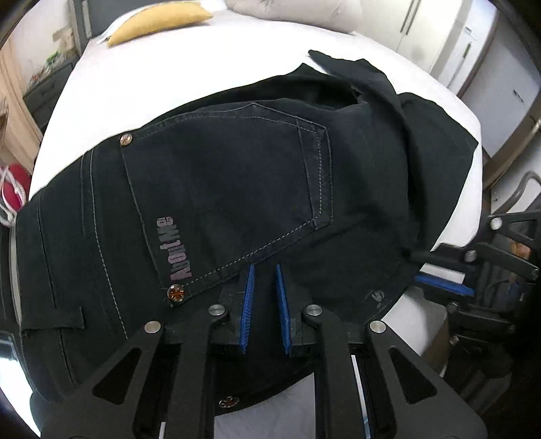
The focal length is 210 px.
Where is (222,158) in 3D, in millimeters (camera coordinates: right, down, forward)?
(-30, -41, 137)

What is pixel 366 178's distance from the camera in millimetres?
153

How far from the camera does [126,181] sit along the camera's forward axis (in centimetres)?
12.2

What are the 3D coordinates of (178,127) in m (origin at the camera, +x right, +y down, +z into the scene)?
(-0.066, -0.069, 0.137)

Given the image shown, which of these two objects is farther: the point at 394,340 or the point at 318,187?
the point at 318,187

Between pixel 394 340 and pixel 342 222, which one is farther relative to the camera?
pixel 342 222

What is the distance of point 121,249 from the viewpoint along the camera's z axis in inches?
4.24

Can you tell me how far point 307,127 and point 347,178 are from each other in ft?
0.17

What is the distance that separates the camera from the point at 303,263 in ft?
0.44

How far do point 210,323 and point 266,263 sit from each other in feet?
0.21

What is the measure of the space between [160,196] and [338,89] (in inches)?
8.78

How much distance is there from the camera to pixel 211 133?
0.14 metres

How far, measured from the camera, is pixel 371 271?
0.458 feet

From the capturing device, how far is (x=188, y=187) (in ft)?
0.42

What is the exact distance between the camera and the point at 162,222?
0.12m

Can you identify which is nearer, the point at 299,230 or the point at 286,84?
the point at 299,230

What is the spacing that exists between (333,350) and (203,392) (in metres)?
0.04

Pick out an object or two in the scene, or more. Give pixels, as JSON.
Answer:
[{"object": "yellow cushion", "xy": [158, 17]}, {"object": "white bed", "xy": [168, 68]}]
